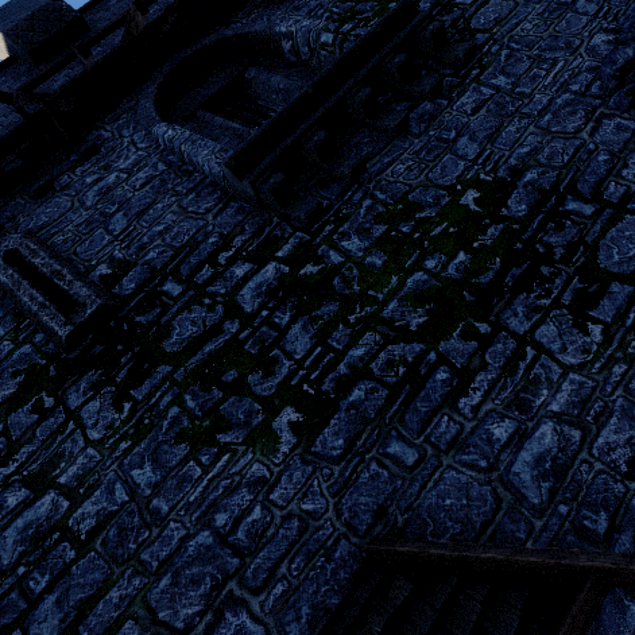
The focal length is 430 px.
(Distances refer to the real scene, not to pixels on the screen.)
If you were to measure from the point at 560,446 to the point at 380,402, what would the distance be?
1618 millimetres

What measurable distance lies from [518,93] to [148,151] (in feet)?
18.6

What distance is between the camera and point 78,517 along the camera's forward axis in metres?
4.19

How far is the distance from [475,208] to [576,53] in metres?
3.27

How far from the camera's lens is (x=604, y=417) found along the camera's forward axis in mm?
3743

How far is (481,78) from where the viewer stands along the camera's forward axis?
260 inches

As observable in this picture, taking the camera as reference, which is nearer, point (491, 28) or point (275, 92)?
point (491, 28)

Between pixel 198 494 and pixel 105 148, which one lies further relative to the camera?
pixel 105 148

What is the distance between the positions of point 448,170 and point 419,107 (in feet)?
4.64

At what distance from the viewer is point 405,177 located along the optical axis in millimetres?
5840

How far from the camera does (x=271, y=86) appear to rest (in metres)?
8.42

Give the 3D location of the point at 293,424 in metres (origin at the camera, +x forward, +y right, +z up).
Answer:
(4.28, -0.24, -1.09)

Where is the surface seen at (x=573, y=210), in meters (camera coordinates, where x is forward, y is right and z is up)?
(5.02, 2.93, 1.19)

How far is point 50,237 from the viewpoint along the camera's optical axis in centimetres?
663

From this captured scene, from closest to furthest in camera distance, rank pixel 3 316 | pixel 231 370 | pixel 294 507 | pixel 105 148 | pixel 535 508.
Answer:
pixel 535 508, pixel 294 507, pixel 231 370, pixel 3 316, pixel 105 148

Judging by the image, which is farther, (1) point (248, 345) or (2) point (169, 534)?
(1) point (248, 345)

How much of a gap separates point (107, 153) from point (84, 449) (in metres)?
5.21

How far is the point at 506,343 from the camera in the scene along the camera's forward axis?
4.30m

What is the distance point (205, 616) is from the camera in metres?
3.49

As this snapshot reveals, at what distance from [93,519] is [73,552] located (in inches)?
12.6

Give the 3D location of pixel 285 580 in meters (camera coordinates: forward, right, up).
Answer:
(3.52, -0.28, -2.26)

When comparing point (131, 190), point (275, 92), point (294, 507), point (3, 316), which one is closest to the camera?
point (294, 507)

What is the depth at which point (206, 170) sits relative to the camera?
6.58m
